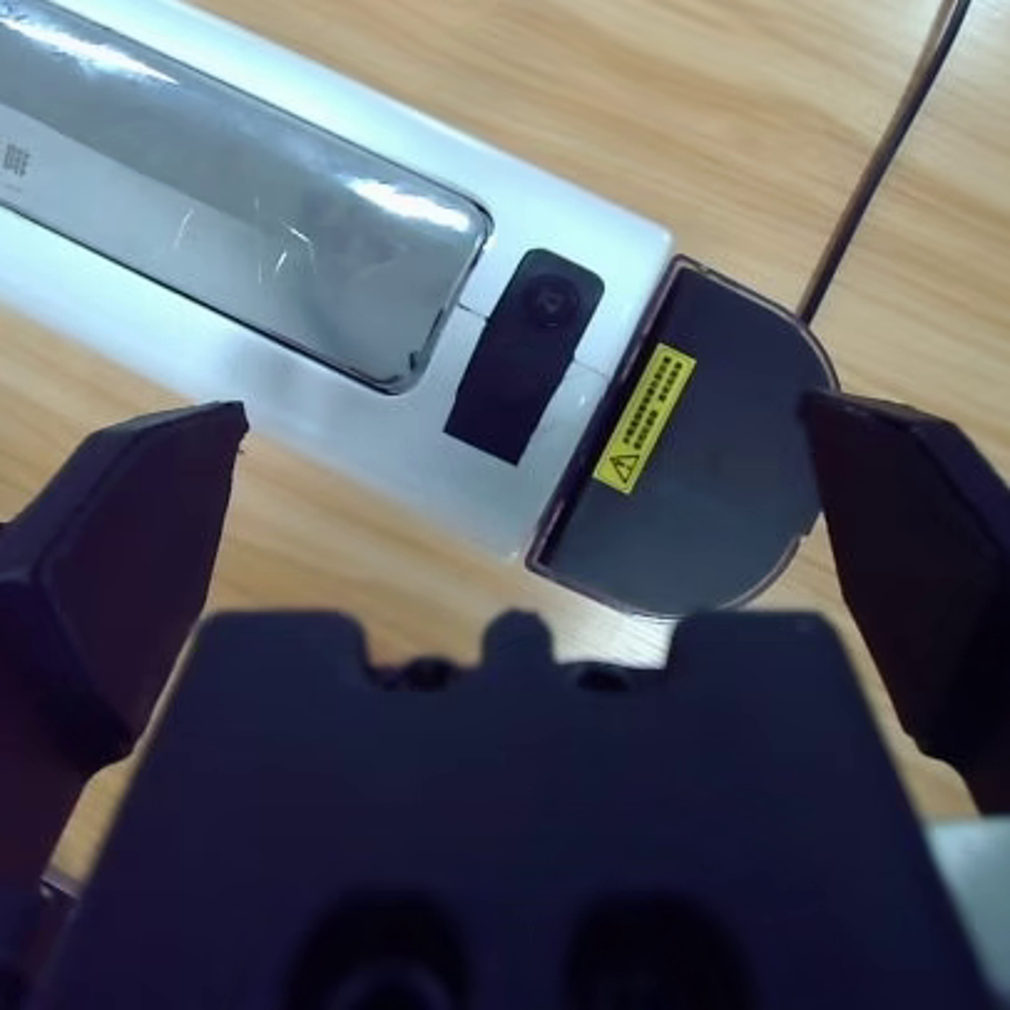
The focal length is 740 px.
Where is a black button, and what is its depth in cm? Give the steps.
Location: (523, 349)
Edge pixels: (475, 447), (568, 262)
Size in pixels = sqrt((568 - 475)^2 + (447 - 262)^2) = 207 px
True size: about 4.8 cm
Depth = focal length * true size / size in pixels = 740 * 4.8 / 207 = 17.2 cm
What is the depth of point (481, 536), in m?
0.19
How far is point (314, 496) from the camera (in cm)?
39.0
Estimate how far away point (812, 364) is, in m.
0.22
